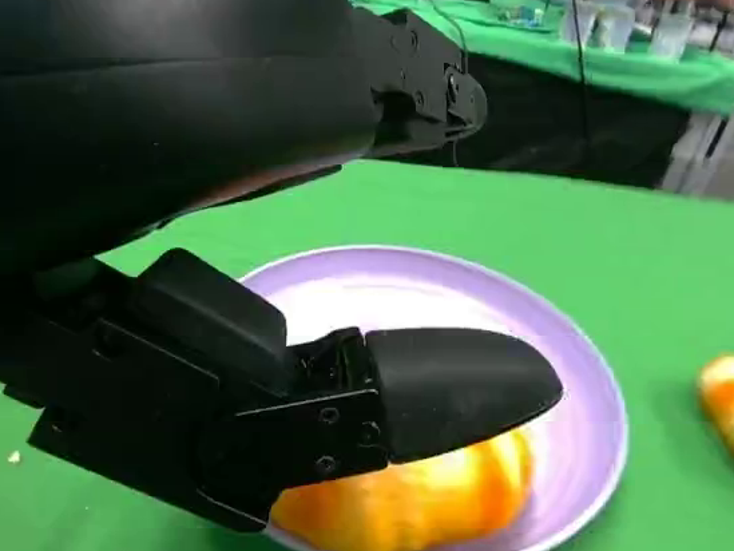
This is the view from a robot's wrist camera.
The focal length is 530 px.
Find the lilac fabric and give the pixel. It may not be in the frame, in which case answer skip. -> skip
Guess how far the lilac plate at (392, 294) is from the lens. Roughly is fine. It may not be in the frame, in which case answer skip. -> 30 cm or so.
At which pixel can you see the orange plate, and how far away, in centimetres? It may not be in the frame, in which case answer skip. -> skip
